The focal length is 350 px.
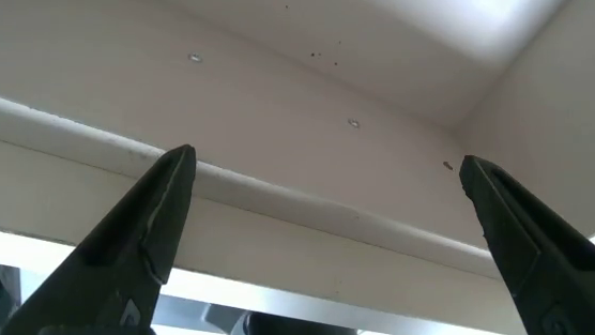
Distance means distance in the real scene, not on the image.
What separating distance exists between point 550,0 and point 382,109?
0.116 m

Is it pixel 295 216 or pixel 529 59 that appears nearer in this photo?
pixel 295 216

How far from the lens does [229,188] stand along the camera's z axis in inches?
5.69

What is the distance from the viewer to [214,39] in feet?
0.686

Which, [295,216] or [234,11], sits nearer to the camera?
[295,216]

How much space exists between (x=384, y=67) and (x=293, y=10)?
7.3 cm

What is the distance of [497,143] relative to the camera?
0.228 m

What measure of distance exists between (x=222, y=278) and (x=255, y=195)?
0.038m

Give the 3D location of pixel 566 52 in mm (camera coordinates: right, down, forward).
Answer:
(153, -65, 195)

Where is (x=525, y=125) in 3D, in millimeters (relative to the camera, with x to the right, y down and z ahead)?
(140, -26, 210)

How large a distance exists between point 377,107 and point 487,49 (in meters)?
0.081

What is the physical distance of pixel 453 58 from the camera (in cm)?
23.4

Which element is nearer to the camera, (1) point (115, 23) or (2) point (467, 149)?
(1) point (115, 23)

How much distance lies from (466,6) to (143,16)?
189 millimetres

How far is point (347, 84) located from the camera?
0.246 metres

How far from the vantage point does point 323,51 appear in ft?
0.763

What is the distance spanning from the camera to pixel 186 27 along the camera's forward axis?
205 mm

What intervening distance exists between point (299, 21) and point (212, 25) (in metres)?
0.054

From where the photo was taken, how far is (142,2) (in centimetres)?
20.2

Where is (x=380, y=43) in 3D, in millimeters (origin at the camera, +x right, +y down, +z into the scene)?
(54, -81, 228)

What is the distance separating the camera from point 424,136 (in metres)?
0.242
